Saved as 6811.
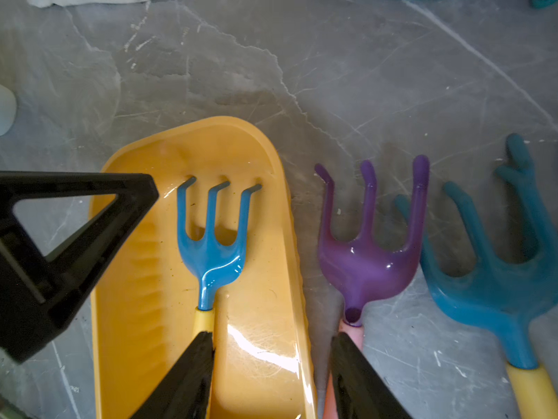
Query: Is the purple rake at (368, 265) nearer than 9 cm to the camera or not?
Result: nope
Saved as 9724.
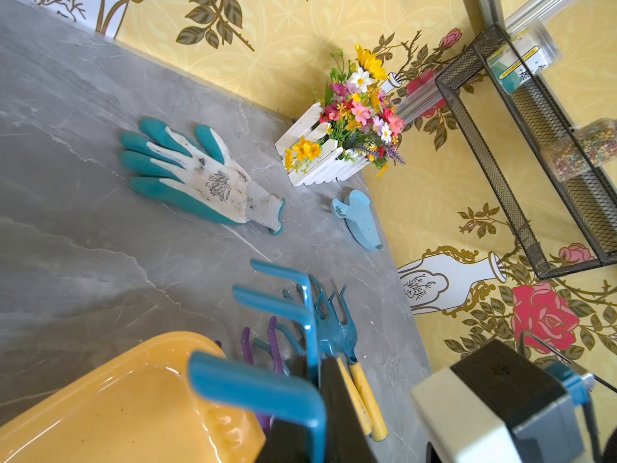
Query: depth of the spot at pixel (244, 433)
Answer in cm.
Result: approximately 23.5 cm
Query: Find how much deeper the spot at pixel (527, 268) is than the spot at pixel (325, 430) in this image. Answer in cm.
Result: approximately 48.3 cm
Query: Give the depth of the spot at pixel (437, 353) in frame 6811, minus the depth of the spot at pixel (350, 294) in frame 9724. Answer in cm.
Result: -31.9 cm
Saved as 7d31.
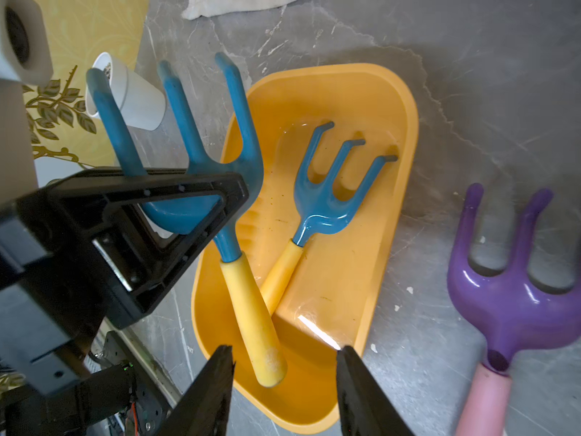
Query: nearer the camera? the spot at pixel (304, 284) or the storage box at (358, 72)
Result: the storage box at (358, 72)
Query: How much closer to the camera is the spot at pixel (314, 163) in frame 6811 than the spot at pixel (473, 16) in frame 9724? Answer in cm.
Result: 31.4 cm
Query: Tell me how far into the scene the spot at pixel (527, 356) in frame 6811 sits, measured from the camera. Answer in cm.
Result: approximately 14.7 cm
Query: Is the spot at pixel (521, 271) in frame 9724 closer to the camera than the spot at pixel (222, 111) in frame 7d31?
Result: nope
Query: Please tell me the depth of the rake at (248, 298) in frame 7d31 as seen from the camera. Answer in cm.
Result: approximately 15.1 cm
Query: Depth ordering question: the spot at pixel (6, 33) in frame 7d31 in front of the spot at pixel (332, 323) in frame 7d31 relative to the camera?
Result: yep
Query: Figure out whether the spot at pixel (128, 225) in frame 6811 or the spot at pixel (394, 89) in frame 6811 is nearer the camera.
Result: the spot at pixel (128, 225) in frame 6811
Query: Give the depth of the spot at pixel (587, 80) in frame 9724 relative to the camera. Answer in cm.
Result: approximately 48.3 cm
